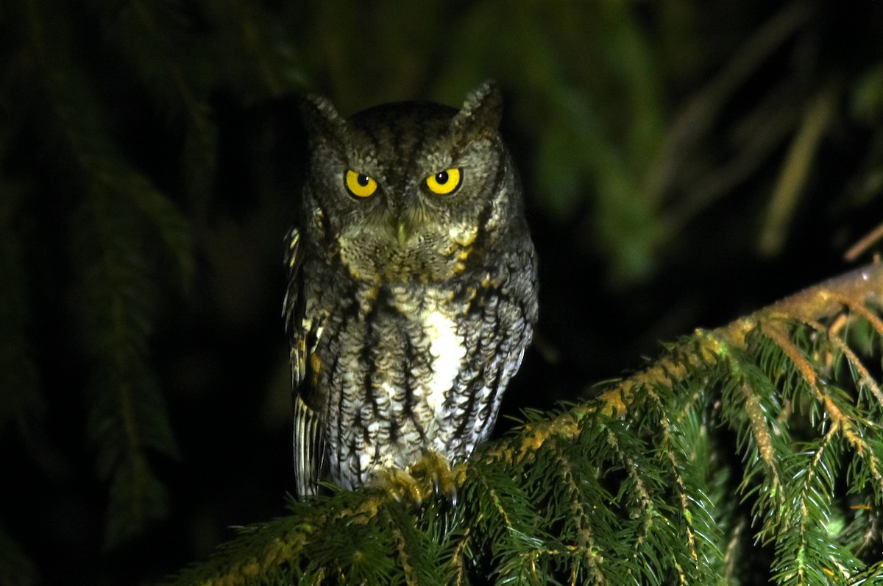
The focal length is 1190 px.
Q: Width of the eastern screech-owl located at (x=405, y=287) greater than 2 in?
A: yes
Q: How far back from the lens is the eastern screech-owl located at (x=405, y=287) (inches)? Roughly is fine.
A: approximately 20 in
